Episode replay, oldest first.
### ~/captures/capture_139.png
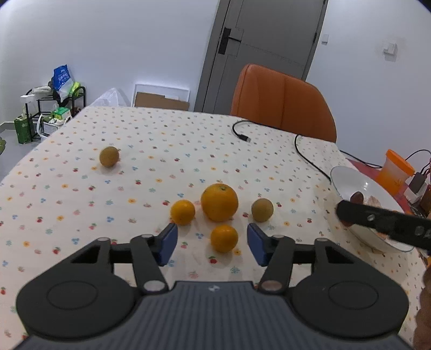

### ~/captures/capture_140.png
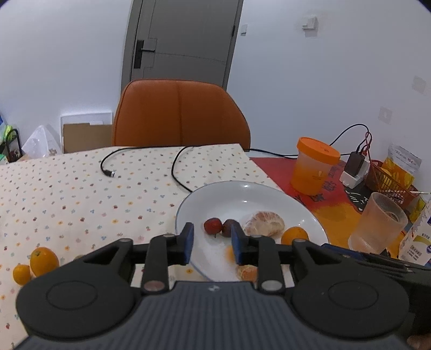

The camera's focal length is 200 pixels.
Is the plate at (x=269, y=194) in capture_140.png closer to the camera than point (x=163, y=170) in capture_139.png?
no

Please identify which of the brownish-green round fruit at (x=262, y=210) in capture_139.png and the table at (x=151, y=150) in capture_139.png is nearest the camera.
the brownish-green round fruit

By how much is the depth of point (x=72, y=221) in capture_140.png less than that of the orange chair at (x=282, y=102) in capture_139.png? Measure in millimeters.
396 mm

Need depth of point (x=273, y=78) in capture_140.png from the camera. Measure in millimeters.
1099 mm

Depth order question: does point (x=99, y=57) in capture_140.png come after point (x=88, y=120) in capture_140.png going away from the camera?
no

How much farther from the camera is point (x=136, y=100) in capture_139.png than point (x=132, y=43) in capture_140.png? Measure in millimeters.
297 mm

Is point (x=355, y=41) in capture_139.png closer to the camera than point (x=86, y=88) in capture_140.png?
yes

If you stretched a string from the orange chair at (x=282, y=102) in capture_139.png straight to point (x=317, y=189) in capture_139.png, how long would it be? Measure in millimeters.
438 mm

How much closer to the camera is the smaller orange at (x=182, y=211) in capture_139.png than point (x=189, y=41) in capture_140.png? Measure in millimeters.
1125 mm

